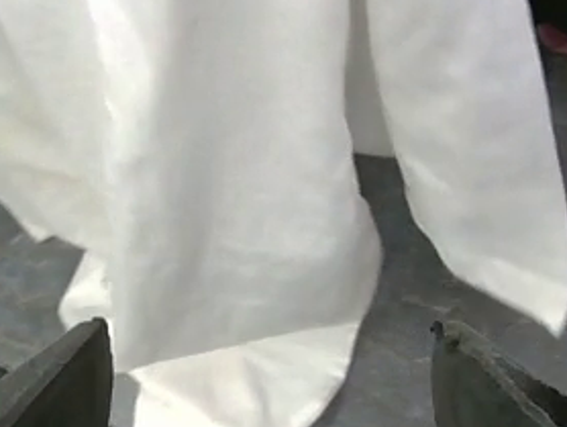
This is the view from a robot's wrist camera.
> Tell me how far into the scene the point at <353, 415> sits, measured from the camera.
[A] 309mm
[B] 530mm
B
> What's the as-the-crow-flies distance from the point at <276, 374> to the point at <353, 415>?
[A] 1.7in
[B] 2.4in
B
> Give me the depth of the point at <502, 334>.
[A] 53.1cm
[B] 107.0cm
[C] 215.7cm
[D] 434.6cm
A
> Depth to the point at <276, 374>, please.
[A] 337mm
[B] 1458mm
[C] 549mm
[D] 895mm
C
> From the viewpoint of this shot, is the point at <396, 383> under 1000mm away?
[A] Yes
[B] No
A
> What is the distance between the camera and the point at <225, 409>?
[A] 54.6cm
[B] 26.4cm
A
